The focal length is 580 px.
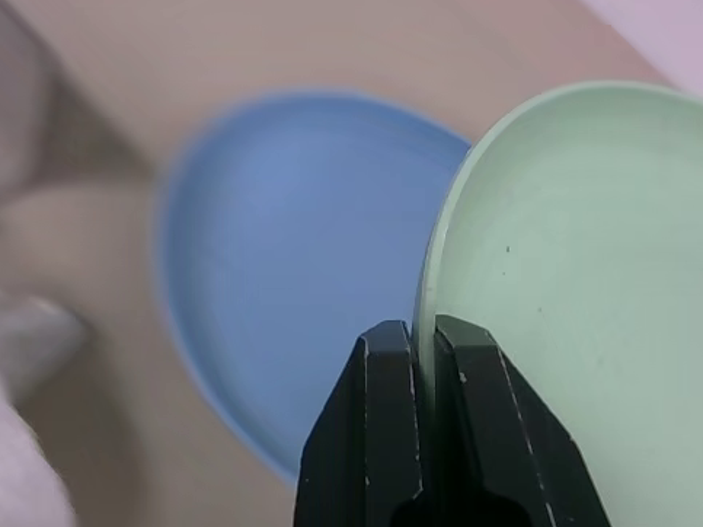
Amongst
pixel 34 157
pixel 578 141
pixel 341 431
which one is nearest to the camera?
pixel 341 431

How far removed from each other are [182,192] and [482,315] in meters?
0.128

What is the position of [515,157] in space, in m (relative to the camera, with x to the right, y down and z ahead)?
(0.039, -0.025, 0.138)

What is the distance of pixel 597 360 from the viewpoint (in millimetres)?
133

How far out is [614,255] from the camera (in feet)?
0.490

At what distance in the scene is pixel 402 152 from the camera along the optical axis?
0.276m

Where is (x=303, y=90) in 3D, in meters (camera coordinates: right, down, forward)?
(-0.021, -0.077, 0.258)

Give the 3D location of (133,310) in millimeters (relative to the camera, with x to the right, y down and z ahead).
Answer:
(-68, 15, 178)

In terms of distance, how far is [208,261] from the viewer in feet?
0.656

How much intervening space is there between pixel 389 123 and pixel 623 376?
0.180 metres

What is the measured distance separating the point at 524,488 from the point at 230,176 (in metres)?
0.184

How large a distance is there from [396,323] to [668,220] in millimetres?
110

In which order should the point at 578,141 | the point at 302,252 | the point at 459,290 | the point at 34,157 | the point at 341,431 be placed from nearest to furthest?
1. the point at 341,431
2. the point at 459,290
3. the point at 578,141
4. the point at 34,157
5. the point at 302,252

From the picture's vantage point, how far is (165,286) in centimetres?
18.3

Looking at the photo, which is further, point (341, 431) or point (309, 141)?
point (309, 141)

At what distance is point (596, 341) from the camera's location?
0.135 metres

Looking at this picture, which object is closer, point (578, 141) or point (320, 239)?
point (578, 141)

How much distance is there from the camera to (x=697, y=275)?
6.26 inches

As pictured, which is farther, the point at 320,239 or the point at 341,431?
the point at 320,239

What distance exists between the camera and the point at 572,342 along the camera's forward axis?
0.132m

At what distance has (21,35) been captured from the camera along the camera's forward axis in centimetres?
21.7

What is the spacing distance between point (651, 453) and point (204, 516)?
0.379 ft
